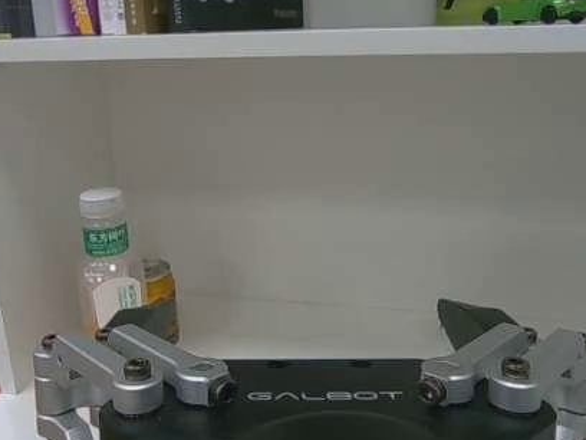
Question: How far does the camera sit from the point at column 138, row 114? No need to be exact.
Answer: Depth: 0.70 meters.

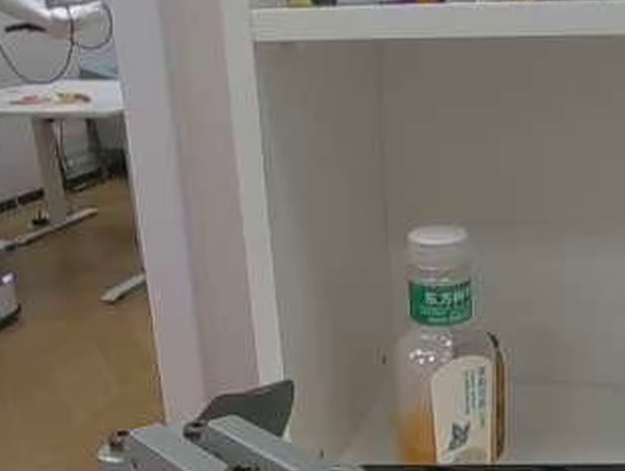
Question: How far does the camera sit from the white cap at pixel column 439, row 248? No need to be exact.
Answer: Depth: 0.49 meters.

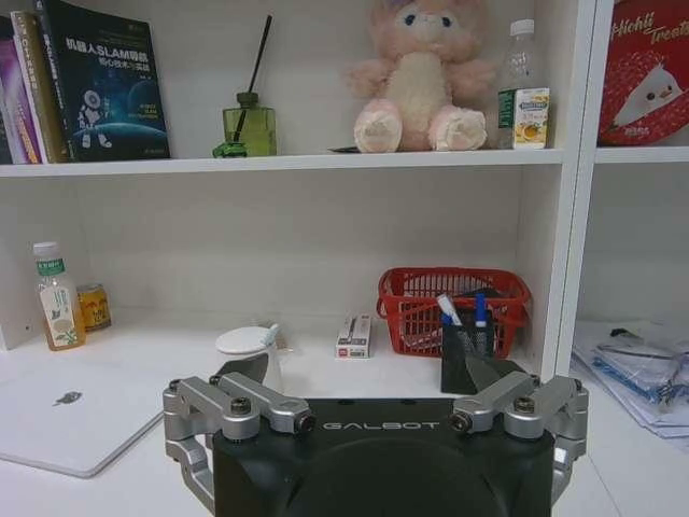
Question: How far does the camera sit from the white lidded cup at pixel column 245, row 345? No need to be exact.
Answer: Depth: 0.58 meters.

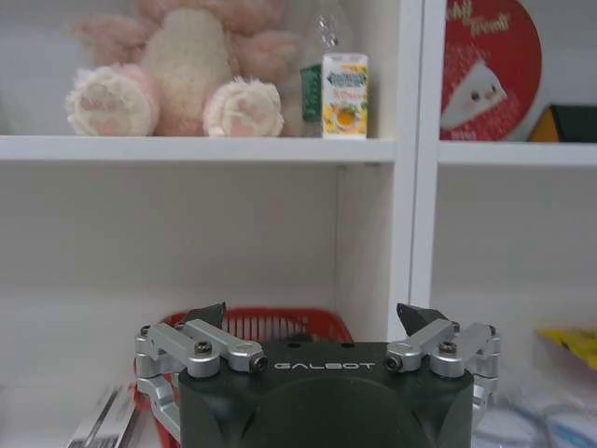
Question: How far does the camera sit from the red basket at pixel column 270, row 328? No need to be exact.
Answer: Depth: 0.55 meters.

